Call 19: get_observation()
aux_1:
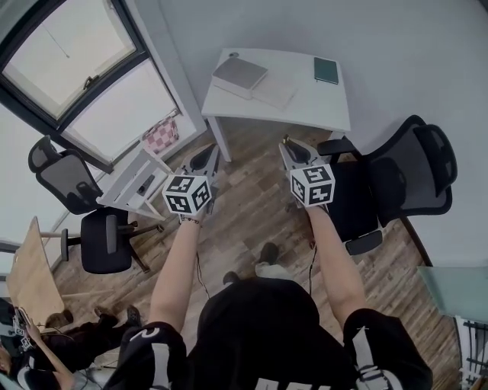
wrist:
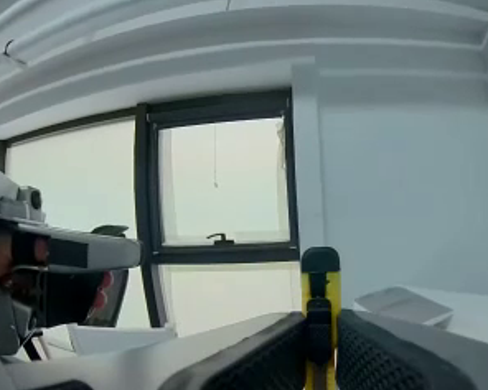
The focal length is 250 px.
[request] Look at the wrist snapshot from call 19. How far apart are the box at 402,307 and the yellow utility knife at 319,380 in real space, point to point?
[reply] 680 mm
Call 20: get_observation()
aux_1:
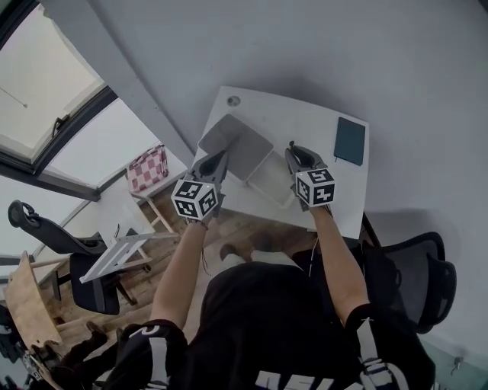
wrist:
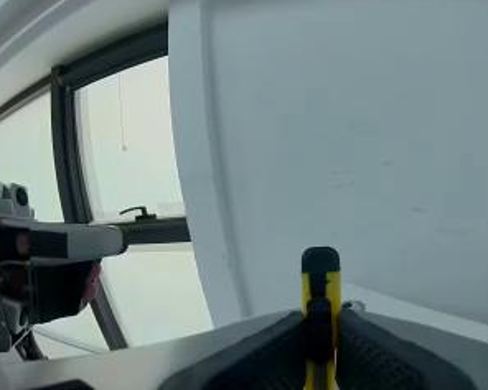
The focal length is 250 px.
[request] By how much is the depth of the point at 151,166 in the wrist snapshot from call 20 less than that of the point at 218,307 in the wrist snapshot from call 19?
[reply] 317 mm
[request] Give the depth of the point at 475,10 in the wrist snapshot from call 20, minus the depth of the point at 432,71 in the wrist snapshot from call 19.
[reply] -488 mm
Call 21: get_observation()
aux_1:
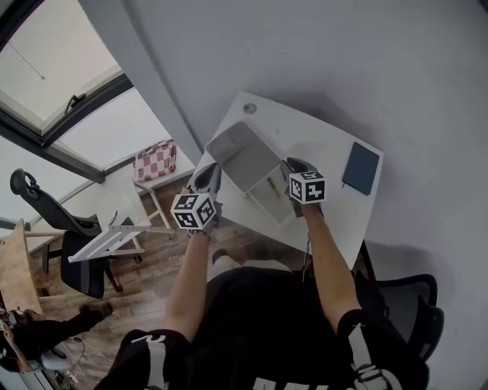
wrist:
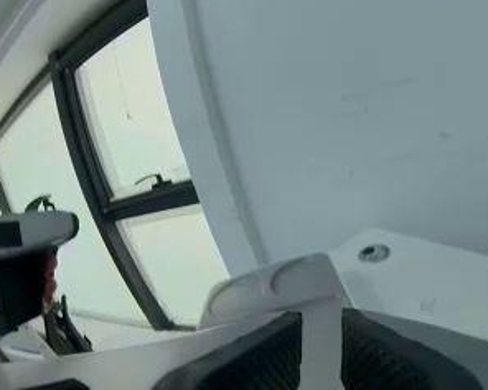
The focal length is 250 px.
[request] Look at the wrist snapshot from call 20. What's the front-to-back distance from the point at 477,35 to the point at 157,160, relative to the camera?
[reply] 725 mm
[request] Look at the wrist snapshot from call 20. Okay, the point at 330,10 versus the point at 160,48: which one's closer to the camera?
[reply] the point at 330,10
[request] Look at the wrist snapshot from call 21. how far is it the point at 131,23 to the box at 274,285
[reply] 1159 mm
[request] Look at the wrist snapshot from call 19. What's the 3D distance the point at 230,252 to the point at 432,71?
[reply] 1429 mm
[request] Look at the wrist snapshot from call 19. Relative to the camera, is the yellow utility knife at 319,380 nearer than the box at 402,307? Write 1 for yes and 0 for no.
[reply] 1
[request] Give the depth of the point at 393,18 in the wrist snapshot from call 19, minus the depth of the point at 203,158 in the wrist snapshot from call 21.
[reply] 234 mm
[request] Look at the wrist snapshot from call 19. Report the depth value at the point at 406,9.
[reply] 801 mm
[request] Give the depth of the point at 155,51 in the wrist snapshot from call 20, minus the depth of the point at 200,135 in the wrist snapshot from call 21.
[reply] 375 mm
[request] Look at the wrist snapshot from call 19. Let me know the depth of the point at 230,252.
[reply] 1400 mm
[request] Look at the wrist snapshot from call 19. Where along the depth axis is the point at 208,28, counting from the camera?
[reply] 1146 mm
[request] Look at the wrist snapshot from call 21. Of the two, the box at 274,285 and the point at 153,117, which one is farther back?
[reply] the point at 153,117
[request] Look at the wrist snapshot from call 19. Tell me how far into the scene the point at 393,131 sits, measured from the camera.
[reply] 944 mm
